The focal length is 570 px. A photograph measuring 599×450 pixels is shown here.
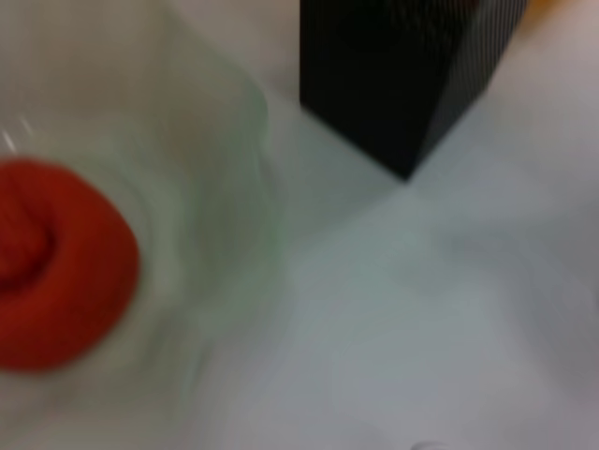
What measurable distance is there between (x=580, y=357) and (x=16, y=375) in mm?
257

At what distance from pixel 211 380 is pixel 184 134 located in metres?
0.119

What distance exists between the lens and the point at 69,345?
0.251 metres

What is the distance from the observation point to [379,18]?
210 millimetres

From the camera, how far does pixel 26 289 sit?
23.4 cm

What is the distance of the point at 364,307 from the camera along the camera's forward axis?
0.892ft

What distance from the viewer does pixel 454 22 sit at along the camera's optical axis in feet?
0.646

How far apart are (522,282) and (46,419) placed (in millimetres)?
227

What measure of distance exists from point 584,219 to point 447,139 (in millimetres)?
78

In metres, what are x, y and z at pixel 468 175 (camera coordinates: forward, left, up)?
(0.297, -0.091, 0.027)

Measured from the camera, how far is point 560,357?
26.1cm

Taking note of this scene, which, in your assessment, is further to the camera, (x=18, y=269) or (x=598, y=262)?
(x=598, y=262)

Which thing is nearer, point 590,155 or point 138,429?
point 138,429

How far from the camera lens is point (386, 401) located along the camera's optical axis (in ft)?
0.838

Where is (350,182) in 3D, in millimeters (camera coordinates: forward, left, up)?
(299, -30, 24)

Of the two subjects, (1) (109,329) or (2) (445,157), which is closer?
(1) (109,329)

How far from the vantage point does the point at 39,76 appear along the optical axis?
303mm

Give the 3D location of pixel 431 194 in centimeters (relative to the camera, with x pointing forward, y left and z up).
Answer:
(29.4, -7.1, 1.7)

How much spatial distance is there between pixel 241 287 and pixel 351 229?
0.063m

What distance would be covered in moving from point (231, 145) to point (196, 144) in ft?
0.091

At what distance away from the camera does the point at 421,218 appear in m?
0.289
